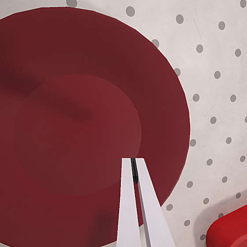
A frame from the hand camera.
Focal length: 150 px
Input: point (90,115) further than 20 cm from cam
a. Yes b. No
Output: b.
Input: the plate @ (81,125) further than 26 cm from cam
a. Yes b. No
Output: b.
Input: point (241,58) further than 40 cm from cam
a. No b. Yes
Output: a.
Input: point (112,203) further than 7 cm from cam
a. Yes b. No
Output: a.
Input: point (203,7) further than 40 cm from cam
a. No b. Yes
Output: a.
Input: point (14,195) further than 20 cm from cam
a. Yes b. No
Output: b.
